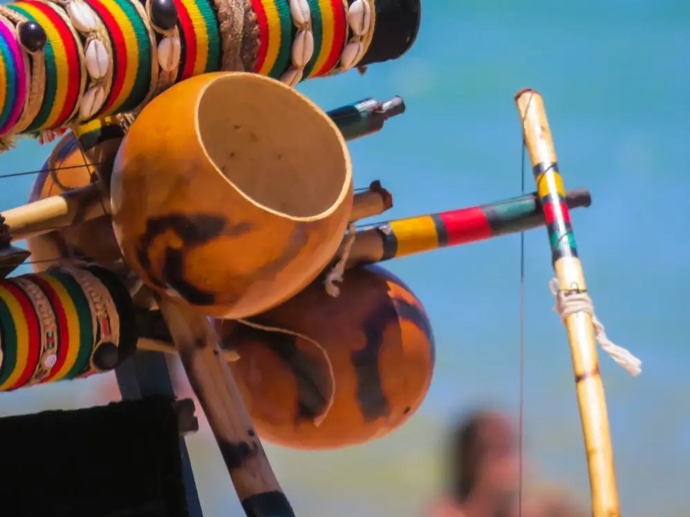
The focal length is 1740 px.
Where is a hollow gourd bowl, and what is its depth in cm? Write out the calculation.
Location: (231, 193)
Endpoints: (154, 289), (307, 99)
Span in pixels = sqrt((307 - 154)**2 + (289 - 99)**2) = 244 px
Real span ~ 11.1 cm
Depth = focal length * real span / span in pixels = 1740 * 11.1 / 244 = 79.2 cm
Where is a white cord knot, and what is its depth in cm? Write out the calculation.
Location: (598, 327)
Endpoints: (550, 280), (639, 373)
Span in pixels = sqrt((639 - 550)**2 + (373 - 280)**2) = 129 px
Real span ~ 6.9 cm
Depth = focal length * real span / span in pixels = 1740 * 6.9 / 129 = 93.1 cm
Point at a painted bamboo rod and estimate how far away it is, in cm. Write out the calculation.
Location: (451, 227)
Endpoints: (341, 247), (590, 198)
Span in pixels = sqrt((590 - 341)**2 + (247 - 198)**2) = 254 px
Real span ~ 14.2 cm
Depth = focal length * real span / span in pixels = 1740 * 14.2 / 254 = 97.3 cm
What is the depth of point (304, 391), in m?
0.904
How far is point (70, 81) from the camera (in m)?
0.800
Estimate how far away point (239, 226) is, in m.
0.773
